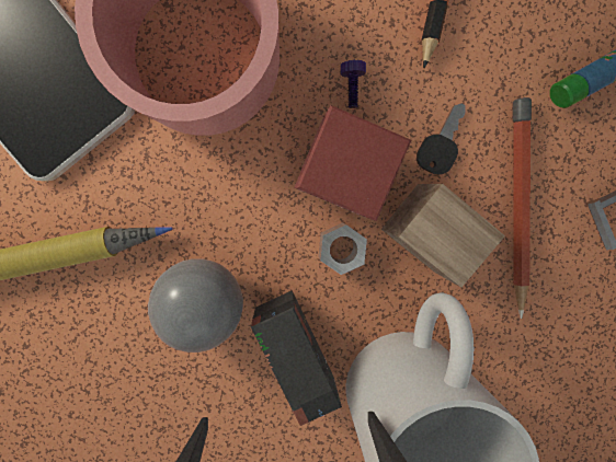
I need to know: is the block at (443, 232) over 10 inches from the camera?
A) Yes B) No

B) No

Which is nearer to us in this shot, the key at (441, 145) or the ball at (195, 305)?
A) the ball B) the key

A) the ball

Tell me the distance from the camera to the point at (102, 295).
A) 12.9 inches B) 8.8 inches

B) 8.8 inches

